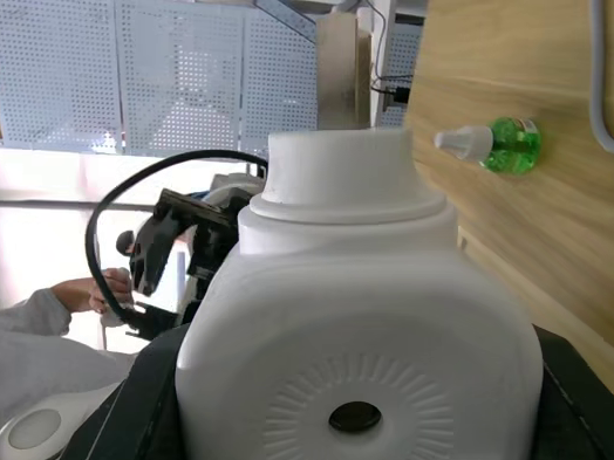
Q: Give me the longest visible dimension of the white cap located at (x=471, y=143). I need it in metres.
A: ~0.047 metres
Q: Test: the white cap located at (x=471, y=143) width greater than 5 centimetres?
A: No
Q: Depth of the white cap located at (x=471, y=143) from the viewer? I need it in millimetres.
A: ~365 millimetres
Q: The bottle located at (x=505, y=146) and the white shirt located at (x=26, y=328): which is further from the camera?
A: The white shirt
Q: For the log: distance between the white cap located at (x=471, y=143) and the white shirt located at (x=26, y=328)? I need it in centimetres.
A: ~93.0 centimetres
